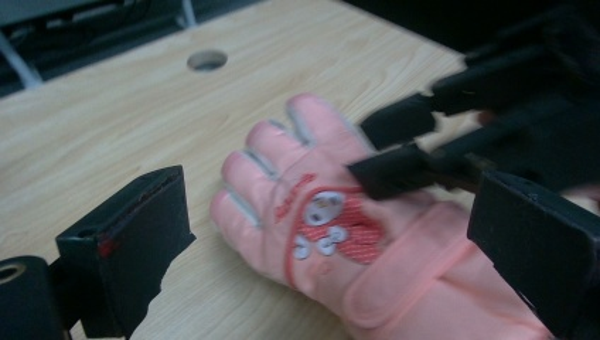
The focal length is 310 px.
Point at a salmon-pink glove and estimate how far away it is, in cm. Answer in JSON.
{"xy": [382, 258], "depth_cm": 13.9}
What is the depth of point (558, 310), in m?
0.065
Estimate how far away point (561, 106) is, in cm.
9.9
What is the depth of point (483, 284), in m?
0.125
